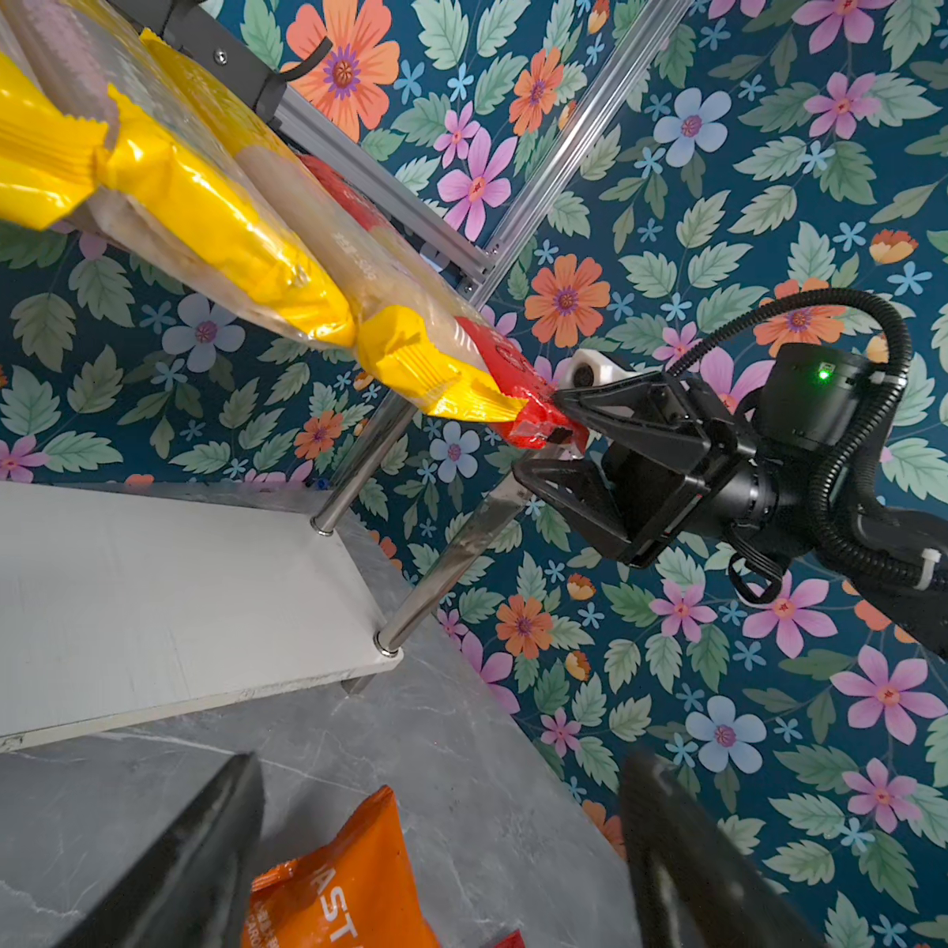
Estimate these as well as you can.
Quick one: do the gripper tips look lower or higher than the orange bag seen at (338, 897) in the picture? The gripper tips are higher in the picture.
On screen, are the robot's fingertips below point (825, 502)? Yes.
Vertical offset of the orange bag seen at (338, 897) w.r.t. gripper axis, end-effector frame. It's 29.2 centimetres down.
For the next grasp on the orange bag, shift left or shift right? For the orange bag, it's left.
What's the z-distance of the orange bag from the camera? It's 34.1 centimetres away.
